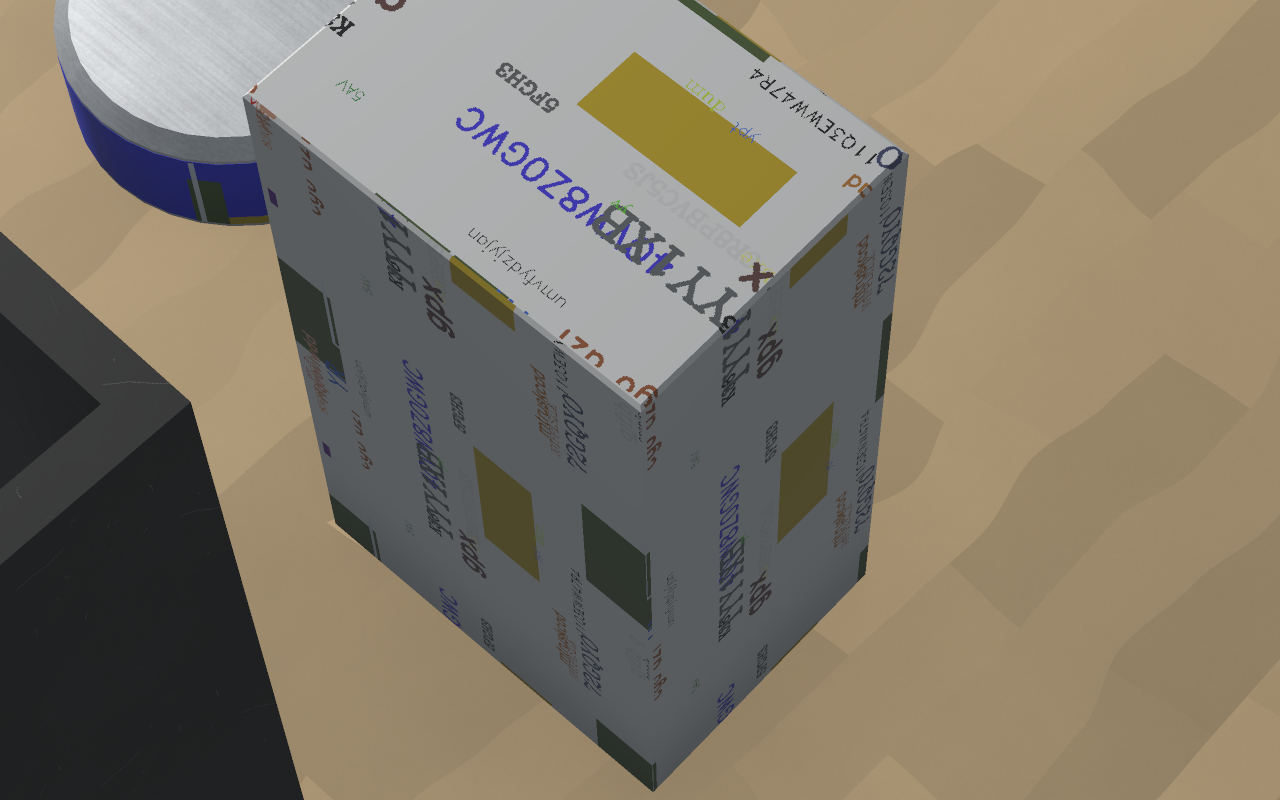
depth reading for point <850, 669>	69.1 cm
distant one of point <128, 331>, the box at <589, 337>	point <128, 331>
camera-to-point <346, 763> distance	68.2 cm
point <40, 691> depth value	49.6 cm
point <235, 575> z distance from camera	52.3 cm
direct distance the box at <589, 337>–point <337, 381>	11.2 cm
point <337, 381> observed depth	63.7 cm
